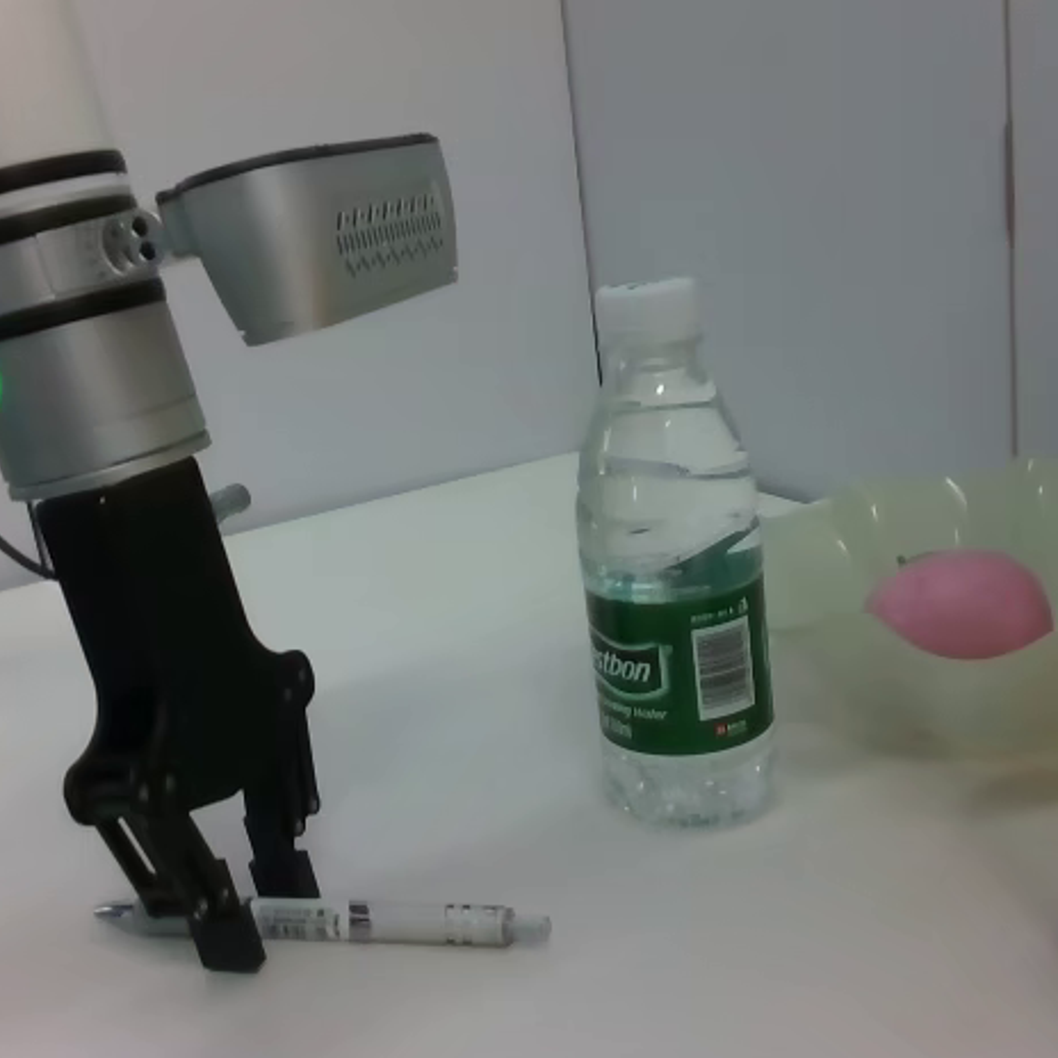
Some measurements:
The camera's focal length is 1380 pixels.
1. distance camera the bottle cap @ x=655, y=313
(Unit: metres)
Maybe 0.420 metres.
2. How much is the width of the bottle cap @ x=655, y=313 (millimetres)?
It's about 18 millimetres across.
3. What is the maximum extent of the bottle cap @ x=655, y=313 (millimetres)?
Looks like 30 millimetres.
